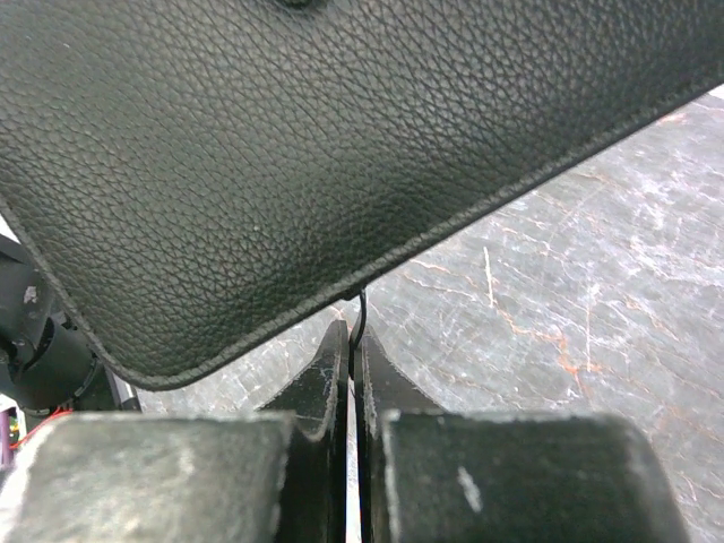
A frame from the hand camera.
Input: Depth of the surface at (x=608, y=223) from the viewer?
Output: 42.2 centimeters.
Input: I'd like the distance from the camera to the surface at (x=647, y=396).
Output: 31.7 centimeters.
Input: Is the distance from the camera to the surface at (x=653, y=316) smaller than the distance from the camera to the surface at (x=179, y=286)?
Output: No.
